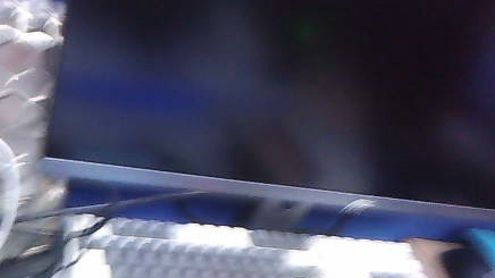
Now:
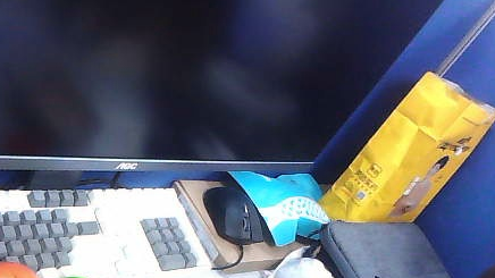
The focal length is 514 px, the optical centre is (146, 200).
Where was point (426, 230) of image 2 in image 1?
out of view
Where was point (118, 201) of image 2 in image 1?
[343, 249]
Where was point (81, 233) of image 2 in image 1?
[303, 276]
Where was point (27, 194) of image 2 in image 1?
[251, 233]
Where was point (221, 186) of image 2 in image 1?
[464, 248]
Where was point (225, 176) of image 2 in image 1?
[469, 235]
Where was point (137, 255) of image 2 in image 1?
out of view
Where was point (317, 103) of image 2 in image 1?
out of view
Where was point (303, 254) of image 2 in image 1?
out of view
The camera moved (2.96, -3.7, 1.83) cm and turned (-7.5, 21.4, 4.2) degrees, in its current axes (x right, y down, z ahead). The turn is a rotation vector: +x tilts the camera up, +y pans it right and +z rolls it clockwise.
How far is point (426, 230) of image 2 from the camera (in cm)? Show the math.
Match in image 1: out of view, so can't triangulate
Depth by eye ≈ 91.7 cm
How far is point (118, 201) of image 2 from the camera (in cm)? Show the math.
Match in image 1: (343, 249)
Lens distortion: small
Without the rotation = (343, 249) rotated by (7.5, -21.4, -4.2) degrees = (142, 173)
Shift in y = 173 - 201 = -28 px
Pixels from centre = 173 - 200 = -27 px
Depth = (focal length · move down - pixels from centre · move ahead) / shift = (514 · (-3.7) - (-27) · 1.83) / (-28) = (-1901.8 - (-49.41)) / (-28) = -1852.39 / (-28) = 66.2 cm
